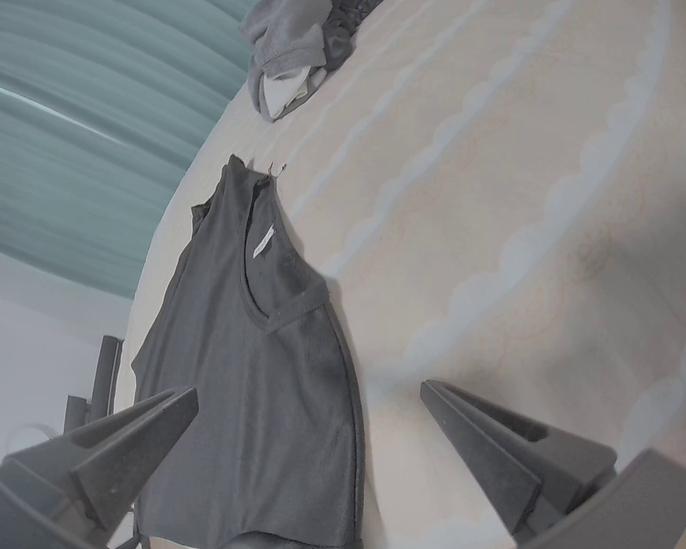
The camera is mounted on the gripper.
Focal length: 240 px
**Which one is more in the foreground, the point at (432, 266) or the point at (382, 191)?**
the point at (432, 266)

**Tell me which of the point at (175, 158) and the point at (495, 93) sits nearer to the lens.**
the point at (495, 93)

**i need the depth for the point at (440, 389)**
approximately 8.7 cm

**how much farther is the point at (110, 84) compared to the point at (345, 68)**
approximately 51.3 cm

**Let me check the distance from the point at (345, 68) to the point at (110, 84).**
approximately 159.8 cm

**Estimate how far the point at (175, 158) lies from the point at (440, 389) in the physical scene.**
approximately 180.3 cm

